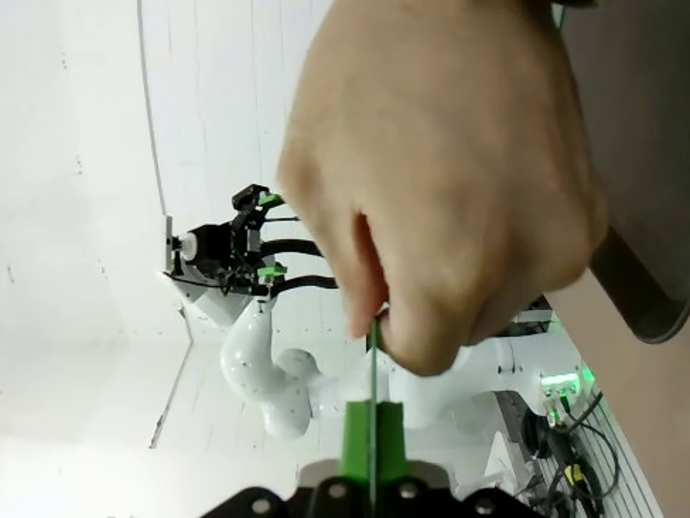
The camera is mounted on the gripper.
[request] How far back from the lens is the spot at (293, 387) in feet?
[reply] ~3.6 ft
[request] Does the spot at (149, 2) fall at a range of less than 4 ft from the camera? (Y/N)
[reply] N
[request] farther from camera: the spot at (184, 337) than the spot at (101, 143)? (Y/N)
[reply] Y
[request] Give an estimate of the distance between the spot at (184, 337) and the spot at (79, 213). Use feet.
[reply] ~4.2 ft
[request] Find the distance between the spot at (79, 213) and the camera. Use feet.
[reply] ~10.8 ft
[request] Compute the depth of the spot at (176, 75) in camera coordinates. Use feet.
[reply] ~9.4 ft
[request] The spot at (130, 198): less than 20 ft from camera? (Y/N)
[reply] Y
